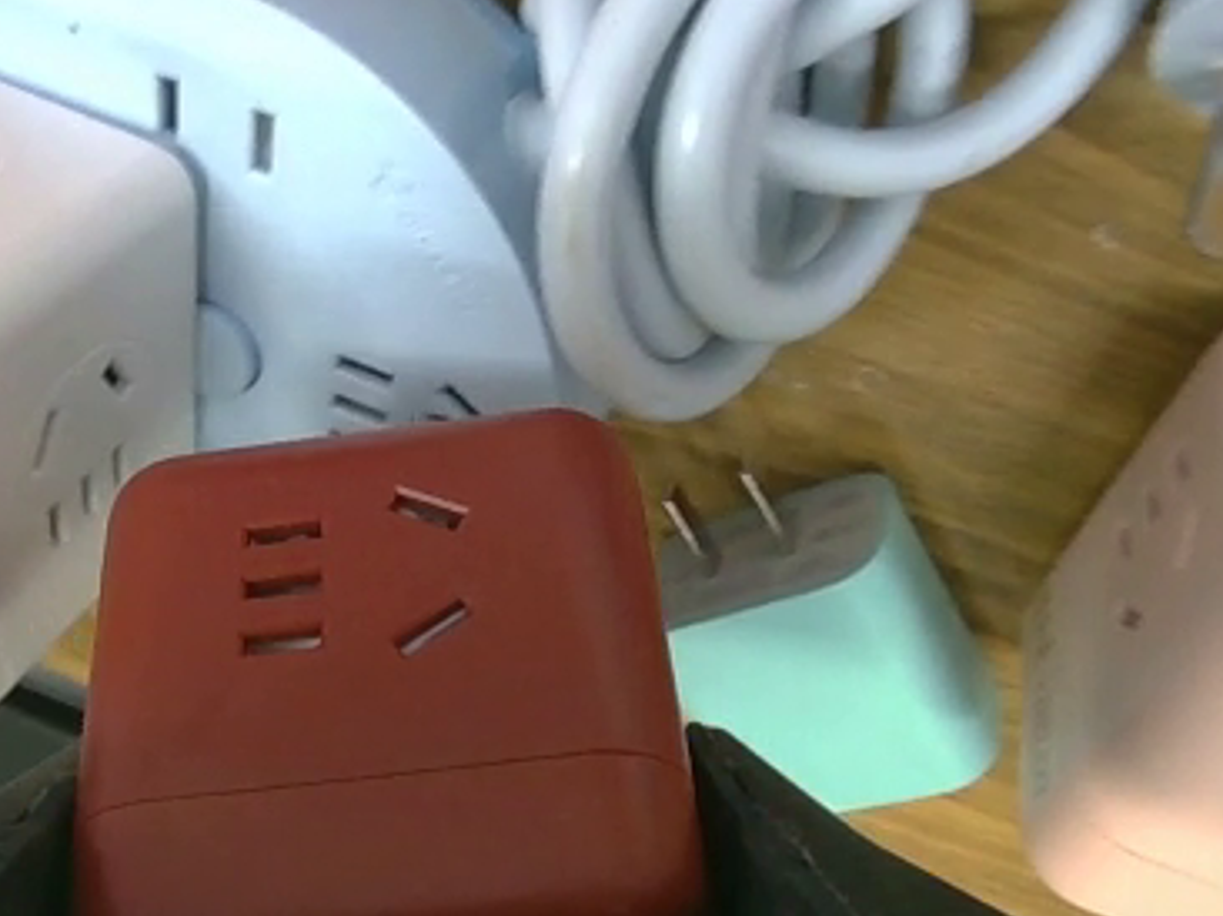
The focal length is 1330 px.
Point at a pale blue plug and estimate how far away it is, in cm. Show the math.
Location: (823, 646)
Edges: (796, 493), (863, 807)
Span in the image = √((863 - 796)² + (807 - 493)²) = 321 px
Physical span ≈ 4.9 cm
Depth = focal length × physical span / span in the image = 1330 × 4.9 / 321 = 20.3 cm
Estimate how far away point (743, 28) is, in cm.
12.2
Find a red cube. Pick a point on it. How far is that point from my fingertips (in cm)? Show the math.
Where the fingertips would meet: at (408, 761), depth ≈ 14.9 cm
Red cube: at (392, 840), depth ≈ 11.1 cm
Forward = object depth - fingertip depth = 11.1 - 14.9 = -3.8 cm
Right of the fingertips ≈ 0.0 cm
Down from the fingertips ≈ 0.2 cm
Straight-line distance = √(forward² + right² + down²) = √((-3.8)² + 0.0² + 0.2²) = 3.8 cm
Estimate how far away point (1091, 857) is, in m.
0.157
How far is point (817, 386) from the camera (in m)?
0.189
